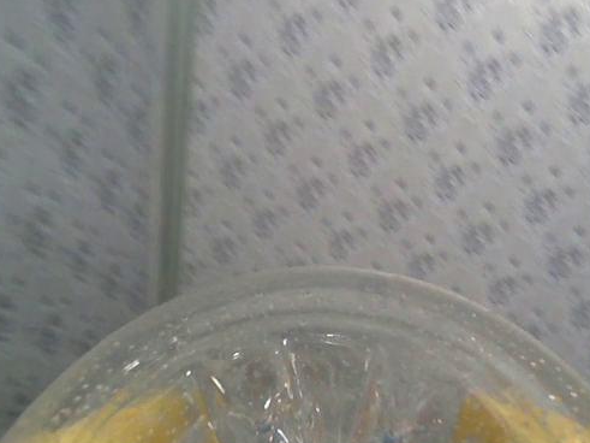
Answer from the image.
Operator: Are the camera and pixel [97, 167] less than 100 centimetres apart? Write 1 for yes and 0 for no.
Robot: 1
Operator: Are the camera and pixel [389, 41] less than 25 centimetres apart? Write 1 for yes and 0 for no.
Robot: 0
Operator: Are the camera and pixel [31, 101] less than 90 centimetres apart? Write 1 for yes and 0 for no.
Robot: 1
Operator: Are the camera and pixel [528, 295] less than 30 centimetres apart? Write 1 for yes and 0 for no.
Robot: 0
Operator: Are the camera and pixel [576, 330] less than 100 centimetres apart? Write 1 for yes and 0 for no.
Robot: 1
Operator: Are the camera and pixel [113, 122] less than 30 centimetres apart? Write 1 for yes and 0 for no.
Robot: 0
